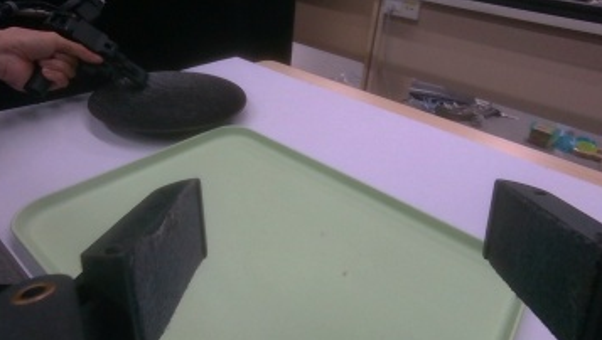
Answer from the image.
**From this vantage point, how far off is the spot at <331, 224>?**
35.1 cm

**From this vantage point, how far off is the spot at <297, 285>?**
28.8 cm

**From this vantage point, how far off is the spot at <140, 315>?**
6.6 cm

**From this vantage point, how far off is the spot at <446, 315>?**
27.2 cm

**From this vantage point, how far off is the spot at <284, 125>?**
53.1 cm

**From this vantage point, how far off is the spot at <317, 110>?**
58.5 cm

